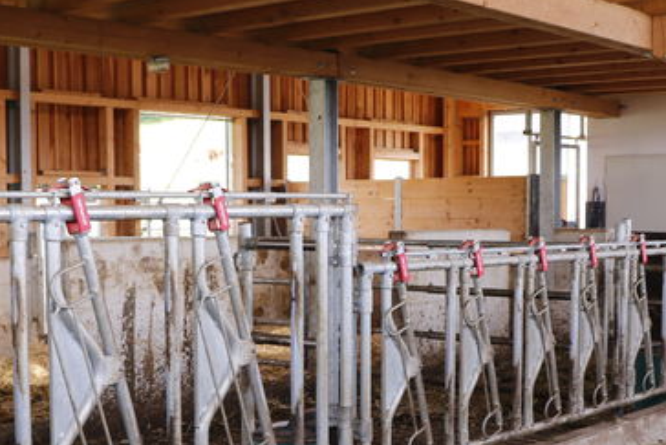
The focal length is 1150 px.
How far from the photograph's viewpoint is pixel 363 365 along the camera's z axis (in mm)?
5605

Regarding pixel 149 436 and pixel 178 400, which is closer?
pixel 178 400

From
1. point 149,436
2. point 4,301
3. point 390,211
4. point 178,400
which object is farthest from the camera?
point 390,211

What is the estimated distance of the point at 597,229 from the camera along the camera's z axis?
14926mm

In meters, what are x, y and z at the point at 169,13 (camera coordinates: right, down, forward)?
(-1.27, -1.61, 9.05)

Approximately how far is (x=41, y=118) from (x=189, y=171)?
12.3 ft

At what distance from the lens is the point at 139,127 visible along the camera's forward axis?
1981 cm

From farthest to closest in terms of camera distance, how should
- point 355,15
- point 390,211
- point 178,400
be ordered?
1. point 390,211
2. point 355,15
3. point 178,400

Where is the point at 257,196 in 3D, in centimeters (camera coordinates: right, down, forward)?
(-37, -12, 562)

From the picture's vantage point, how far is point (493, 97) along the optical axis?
13.4 m

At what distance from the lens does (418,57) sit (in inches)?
466

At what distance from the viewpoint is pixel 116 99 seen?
19.0 metres

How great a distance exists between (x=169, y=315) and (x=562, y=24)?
4.83m

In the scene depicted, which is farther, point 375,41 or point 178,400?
point 375,41

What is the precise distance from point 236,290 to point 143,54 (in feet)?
16.0

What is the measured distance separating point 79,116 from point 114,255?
10446 millimetres

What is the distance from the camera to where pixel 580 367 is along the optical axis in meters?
7.41

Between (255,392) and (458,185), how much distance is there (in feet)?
38.0

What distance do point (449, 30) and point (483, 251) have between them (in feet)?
11.5

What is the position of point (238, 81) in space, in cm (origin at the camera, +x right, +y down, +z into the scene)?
(-176, -262, 2166)

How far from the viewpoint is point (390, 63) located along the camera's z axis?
11760 mm

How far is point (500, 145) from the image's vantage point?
28.4 m

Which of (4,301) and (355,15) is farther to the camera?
(4,301)
